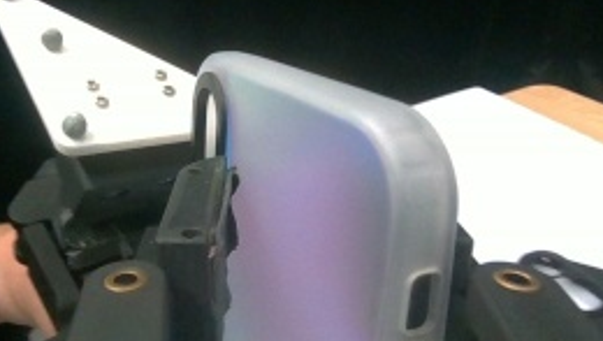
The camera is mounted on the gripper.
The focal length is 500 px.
Which has the larger distance to the camera, the spot at (45, 244) or the spot at (555, 10)?
a: the spot at (555, 10)
b: the spot at (45, 244)
Answer:
a
Distance from camera: which is greater, the spot at (590, 28) or the spot at (534, 258)?
a: the spot at (590, 28)
b: the spot at (534, 258)
Answer:
a
Camera distance of the spot at (386, 312)?
a: 17.0 centimeters
b: 7.9 centimeters
Answer:
b
If I drew a straight line from the spot at (555, 10) to the spot at (45, 244), how long would it be?
a: 154.7 centimeters
b: 96.6 centimeters
Answer:
a
Of the spot at (557, 247) and the spot at (601, 151), is the latter farther from the camera?
a: No
b: Yes
Answer:
b
How far do you reckon the spot at (590, 28) is from the spot at (557, 247)?
a: 69.4 centimeters
b: 125.3 centimeters
Answer:
b
Find the real distance, not the image one, between the spot at (534, 258) and the spot at (601, 151).
a: 9.3 centimeters
b: 18.1 centimeters
Answer:
b
